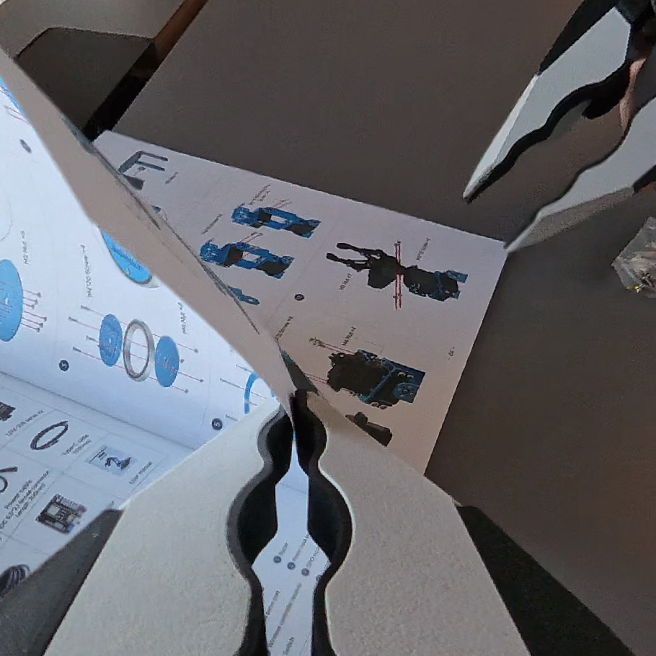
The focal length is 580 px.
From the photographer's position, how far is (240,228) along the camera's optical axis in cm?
36.7

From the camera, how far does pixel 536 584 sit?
0.253ft

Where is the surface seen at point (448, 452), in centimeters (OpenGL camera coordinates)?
(5.3, -5.8, -25.7)

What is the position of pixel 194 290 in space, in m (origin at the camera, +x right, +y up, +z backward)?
(-0.028, 0.006, -0.123)

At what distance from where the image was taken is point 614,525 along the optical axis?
236 millimetres

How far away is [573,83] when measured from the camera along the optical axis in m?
0.33

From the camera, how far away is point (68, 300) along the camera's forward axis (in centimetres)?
22.5

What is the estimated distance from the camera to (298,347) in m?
0.30

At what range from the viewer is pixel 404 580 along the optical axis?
0.253 ft

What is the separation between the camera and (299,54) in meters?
0.54

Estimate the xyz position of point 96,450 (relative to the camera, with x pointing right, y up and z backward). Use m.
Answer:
(-0.097, -0.053, -0.231)

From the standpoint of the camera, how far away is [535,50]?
566mm
